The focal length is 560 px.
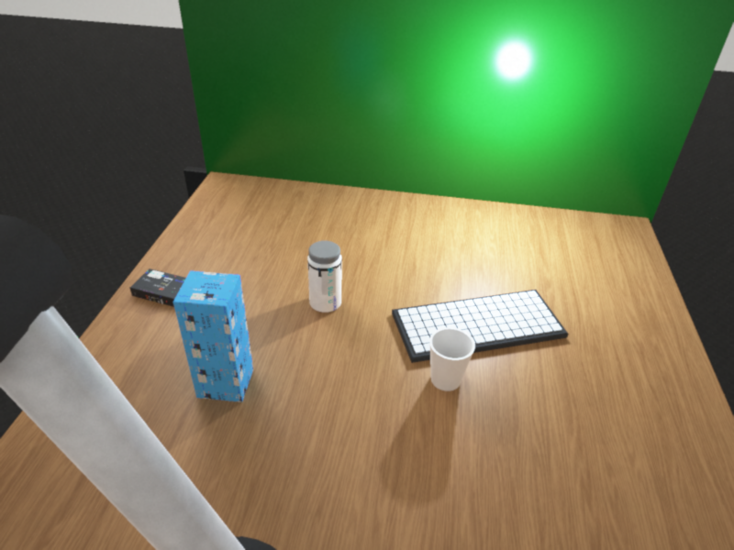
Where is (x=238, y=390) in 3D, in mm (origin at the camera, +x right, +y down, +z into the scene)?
(-203, 181, 888)

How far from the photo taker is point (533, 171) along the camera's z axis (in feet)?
4.44

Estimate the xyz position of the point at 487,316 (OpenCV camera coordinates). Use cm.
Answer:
(22.6, 7.8, 105.9)

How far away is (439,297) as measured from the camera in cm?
112.4

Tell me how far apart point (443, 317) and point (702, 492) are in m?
0.48

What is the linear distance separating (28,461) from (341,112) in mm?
941

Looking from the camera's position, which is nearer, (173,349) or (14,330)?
(14,330)

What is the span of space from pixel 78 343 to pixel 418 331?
718 mm

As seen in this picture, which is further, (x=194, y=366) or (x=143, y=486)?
(x=194, y=366)

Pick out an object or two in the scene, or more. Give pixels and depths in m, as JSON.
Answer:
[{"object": "keyboard", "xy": [481, 322], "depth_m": 1.046}, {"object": "cup", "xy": [451, 347], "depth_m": 0.948}, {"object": "box", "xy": [215, 335], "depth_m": 0.815}]

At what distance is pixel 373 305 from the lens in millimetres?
1099

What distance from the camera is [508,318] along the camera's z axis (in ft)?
3.47

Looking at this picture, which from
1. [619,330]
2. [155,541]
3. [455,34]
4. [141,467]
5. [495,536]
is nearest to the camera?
[141,467]

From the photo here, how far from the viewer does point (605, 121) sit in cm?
125.3

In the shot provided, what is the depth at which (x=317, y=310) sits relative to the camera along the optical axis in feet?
3.52

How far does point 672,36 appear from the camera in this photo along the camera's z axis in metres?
1.13

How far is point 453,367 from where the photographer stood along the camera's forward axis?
35.00 inches

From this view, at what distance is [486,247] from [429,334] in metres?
0.34
